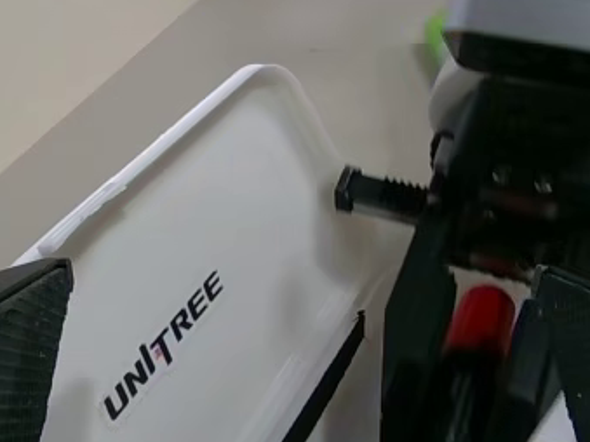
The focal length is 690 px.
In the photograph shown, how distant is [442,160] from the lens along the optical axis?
19.0 centimetres

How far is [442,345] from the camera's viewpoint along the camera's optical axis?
0.162 metres

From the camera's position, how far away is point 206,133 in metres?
0.202

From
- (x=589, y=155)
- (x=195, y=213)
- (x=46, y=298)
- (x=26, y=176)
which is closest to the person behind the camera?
(x=46, y=298)

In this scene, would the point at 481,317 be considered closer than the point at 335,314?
Yes

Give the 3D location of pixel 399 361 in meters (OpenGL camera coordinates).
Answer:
(0.023, -0.032, -0.155)

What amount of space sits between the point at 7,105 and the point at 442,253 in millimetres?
352

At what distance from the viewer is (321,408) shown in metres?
0.217

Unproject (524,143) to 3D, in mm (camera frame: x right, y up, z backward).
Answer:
(54, 18, -164)

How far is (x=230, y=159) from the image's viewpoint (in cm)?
20.8

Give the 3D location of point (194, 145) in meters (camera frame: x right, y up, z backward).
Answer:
(-0.029, 0.022, -0.198)

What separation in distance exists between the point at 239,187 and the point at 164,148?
3.2 cm

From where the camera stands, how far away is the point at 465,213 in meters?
0.177

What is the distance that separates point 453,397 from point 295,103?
11.0 centimetres

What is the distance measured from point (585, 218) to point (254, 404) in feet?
0.355

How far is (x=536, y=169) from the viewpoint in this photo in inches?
6.38

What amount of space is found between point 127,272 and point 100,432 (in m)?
0.041

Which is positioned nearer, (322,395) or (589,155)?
(589,155)

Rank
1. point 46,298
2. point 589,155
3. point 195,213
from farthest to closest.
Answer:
1. point 195,213
2. point 589,155
3. point 46,298

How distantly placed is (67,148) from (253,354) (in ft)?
0.725

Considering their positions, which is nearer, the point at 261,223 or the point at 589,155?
the point at 589,155

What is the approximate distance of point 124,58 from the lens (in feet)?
1.503

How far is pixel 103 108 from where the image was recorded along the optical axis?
41.0 cm
